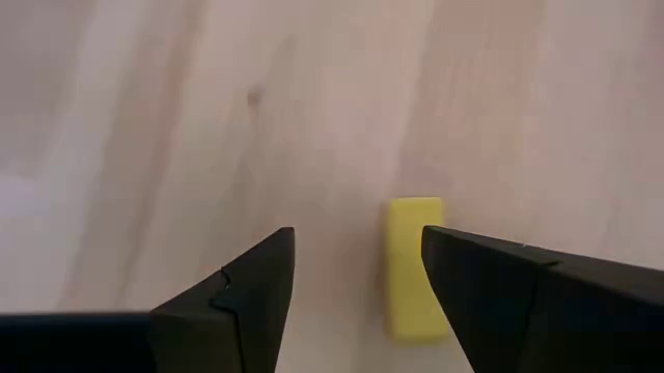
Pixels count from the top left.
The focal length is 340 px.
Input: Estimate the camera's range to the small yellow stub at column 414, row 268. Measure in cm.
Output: The depth is 12.5 centimetres.
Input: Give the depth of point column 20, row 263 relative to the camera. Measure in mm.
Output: Point column 20, row 263 sits about 126 millimetres away.
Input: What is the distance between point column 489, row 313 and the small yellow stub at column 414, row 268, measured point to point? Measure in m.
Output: roughly 0.054 metres
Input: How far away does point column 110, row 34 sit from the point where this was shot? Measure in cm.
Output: Approximately 13.4 centimetres.
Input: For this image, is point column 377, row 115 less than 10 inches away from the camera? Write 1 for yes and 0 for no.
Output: 1
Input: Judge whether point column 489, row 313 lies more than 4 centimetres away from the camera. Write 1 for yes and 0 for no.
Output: 1
